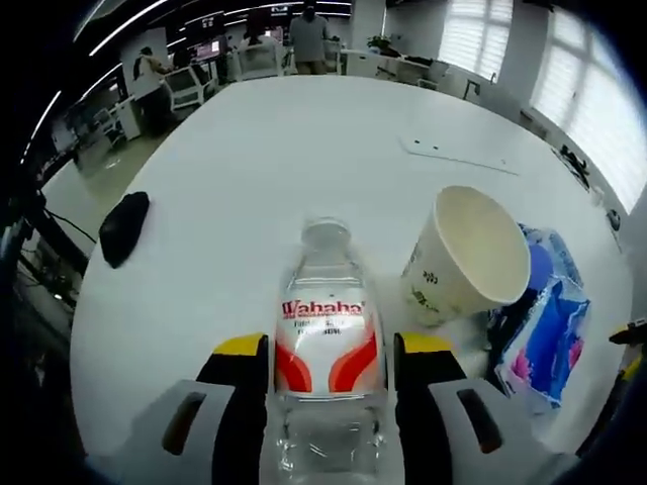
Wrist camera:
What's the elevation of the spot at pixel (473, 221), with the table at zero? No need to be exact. 7 cm
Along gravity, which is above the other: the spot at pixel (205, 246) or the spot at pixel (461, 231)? The spot at pixel (461, 231)
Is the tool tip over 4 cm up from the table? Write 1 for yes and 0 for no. 0
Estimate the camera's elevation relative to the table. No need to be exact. 15 cm
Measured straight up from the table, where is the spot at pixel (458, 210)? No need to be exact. 7 cm
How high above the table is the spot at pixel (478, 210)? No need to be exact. 7 cm
